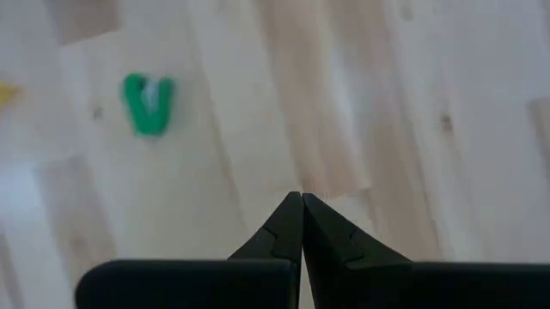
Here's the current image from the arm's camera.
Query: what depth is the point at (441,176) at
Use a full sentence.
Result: The camera's distance to the point at (441,176) comes out to 182 millimetres.
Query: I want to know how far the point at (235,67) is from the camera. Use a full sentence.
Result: The camera sees the point at (235,67) at a depth of 185 millimetres.
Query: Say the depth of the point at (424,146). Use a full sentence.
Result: Measured from the camera, the point at (424,146) is 182 millimetres away.
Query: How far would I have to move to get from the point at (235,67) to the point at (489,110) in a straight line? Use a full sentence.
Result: The distance of the point at (235,67) from the point at (489,110) is about 167 millimetres.
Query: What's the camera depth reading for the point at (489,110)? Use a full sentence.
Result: From the lens, the point at (489,110) is about 179 millimetres away.
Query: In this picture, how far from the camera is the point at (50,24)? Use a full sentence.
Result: Measured from the camera, the point at (50,24) is 190 millimetres away.
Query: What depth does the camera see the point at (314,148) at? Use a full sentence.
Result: The depth of the point at (314,148) is 185 millimetres.
